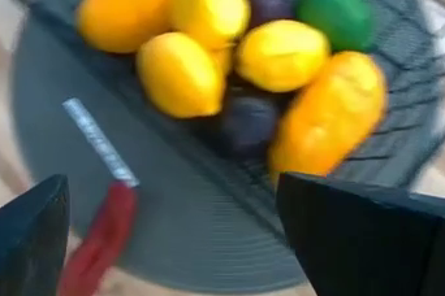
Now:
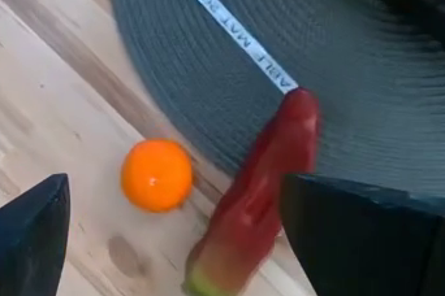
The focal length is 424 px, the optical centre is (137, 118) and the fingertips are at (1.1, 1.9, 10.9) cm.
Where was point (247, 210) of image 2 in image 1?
[82, 263]
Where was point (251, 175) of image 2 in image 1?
[87, 238]
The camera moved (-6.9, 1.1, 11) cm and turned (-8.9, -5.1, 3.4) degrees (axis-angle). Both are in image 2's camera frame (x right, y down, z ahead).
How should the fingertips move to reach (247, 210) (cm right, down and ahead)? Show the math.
Same point in image 1: (82, 263)
Lens distortion: small
Without the rotation = (82, 263) rotated by (8.9, 5.1, -3.4) degrees = (128, 194)
Parallax in x = 128 − 247 = -119 px
Pixels from centre = 128 − 137 = -9 px
Depth = (focal length × move right − pixels from centre × move ahead) / parallax = (424 × (-6.9) − (-9) × 11) / (-119) = (-2925.6 − (-99)) / (-119) = -2826.6 / (-119) = 23.8 cm
Right of the camera = (x − centre x) × depth / focal length = (247 − 137) × 23.8 / 424 = 6.2 cm
Down from the camera = (y − centre y) × depth / focal length = (210 − 118) × 23.8 / 424 = 5.2 cm
Offset = (right, down, depth) − fingertips = (6.2, 5.2, 23.8) − (1.1, 1.9, 10.9) = (5.1, 3.3, 12.9) cm
If I closed now, would that point be between the fingertips? no
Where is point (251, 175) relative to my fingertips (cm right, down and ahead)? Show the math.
Same point in image 1: (87, 238)
Lens distortion: small
Without the rotation = (87, 238) rotated by (8.9, 5.1, -3.4) degrees = (131, 170)
Parallax in x = 131 − 251 = -120 px
Pixels from centre = 131 − 137 = -6 px
Depth = (focal length × move right − pixels from centre × move ahead) / parallax = (424 × (-6.9) − (-6) × 11) / (-120) = (-2925.6 − (-66)) / (-120) = -2859.6 / (-120) = 23.8 cm
Right of the camera = (x − centre x) × depth / focal length = (251 − 137) × 23.8 / 424 = 6.4 cm
Down from the camera = (y − centre y) × depth / focal length = (175 − 118) × 23.8 / 424 = 3.2 cm
Offset = (right, down, depth) − fingertips = (6.4, 3.2, 23.8) − (1.1, 1.9, 10.9) = (5.3, 1.3, 12.9) cm
If I closed now, would that point be between the fingertips? no
